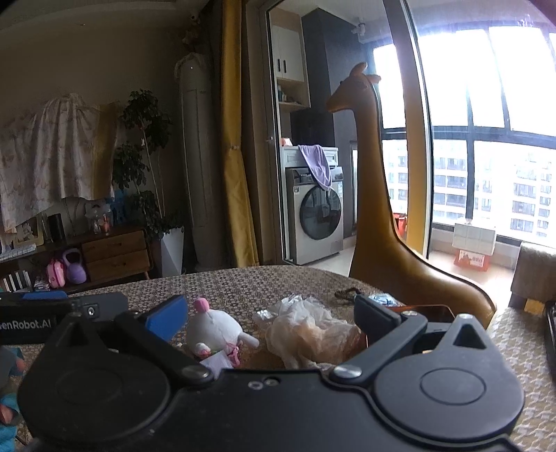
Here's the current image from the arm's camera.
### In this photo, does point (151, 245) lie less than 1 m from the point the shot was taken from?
No

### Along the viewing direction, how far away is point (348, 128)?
The distance from the camera to point (348, 128) comes out to 2.30 m.

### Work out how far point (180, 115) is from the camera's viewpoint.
The picture puts point (180, 115) at a depth of 1.75 m.

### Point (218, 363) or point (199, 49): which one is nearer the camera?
Comparing point (218, 363) with point (199, 49), the nearer to the camera is point (218, 363).

